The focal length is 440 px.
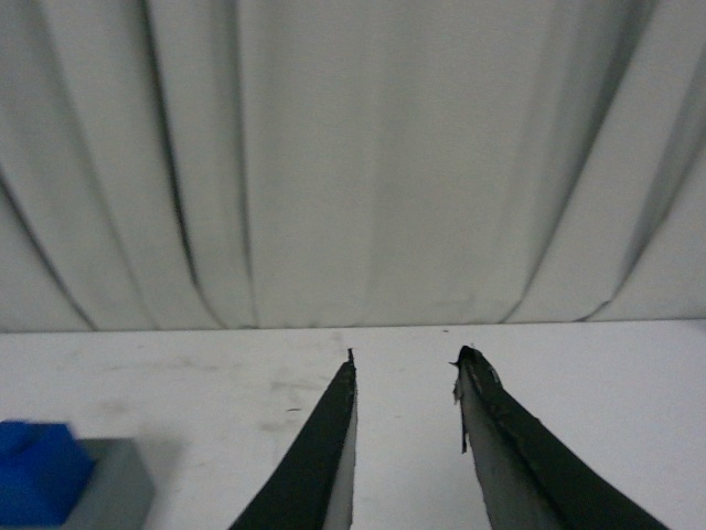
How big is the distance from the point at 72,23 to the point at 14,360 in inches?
16.52

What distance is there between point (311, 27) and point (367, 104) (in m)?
0.078

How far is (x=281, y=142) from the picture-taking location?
1.328ft

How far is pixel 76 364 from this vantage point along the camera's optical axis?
538mm

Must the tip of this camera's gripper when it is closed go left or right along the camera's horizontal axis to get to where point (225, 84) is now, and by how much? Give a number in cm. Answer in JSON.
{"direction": "left", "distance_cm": 11.7}

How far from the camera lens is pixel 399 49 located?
0.367m

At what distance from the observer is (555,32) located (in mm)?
375

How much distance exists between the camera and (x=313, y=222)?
465 mm

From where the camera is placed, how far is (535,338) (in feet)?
1.951

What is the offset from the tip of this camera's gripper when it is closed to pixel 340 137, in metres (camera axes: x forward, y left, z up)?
(0.308, 0.020, 0.146)

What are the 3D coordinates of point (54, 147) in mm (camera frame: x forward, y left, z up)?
(405, 278, 114)

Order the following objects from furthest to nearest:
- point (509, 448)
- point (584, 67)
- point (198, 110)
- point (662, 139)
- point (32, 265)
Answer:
point (32, 265), point (662, 139), point (584, 67), point (198, 110), point (509, 448)

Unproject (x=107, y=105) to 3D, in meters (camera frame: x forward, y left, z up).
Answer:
(0.370, 0.209, 0.140)

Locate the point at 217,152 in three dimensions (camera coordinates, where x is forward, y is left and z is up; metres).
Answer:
(0.408, 0.126, 0.109)

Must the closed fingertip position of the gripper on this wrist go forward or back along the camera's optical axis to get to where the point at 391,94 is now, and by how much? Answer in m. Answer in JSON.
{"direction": "forward", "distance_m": 0.289}

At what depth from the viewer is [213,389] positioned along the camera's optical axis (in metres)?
0.511

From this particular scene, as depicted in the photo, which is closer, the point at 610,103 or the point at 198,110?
the point at 198,110

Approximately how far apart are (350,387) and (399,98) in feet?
1.170

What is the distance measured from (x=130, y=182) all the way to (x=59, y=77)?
10.0 cm

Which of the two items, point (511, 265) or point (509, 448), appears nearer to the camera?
point (509, 448)

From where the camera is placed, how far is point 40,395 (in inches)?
19.61

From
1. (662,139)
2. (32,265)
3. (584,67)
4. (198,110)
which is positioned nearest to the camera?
(198,110)

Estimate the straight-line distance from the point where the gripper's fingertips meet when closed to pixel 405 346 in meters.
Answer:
0.482

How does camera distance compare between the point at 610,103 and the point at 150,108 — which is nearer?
the point at 150,108

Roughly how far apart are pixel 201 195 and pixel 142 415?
0.250m

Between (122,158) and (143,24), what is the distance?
0.379 ft

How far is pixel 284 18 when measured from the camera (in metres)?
0.344
